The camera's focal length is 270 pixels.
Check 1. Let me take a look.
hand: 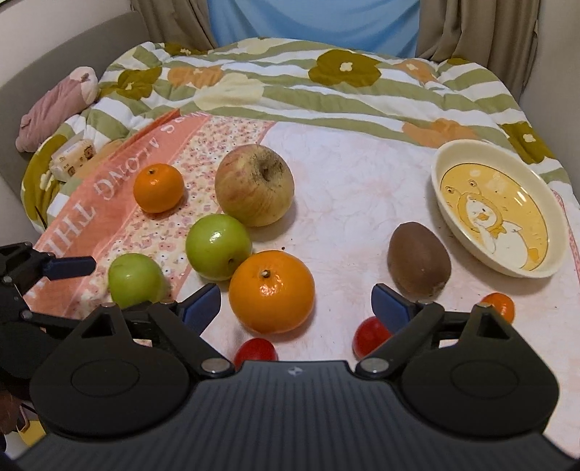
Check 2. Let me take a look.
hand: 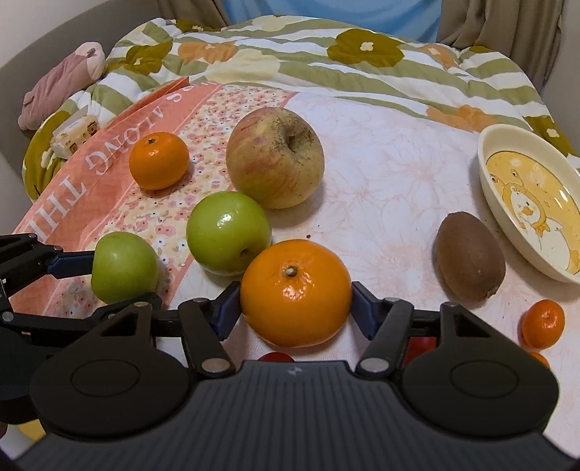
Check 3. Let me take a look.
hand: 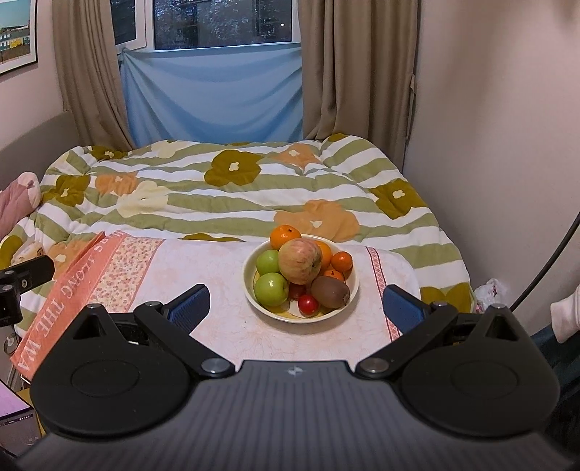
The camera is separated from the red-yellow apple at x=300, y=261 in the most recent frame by 39.0 centimetres.
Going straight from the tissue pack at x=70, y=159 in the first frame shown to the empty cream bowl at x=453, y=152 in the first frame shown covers 89.6 centimetres.
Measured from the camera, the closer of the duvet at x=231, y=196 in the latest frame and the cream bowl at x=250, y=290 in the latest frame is the cream bowl.
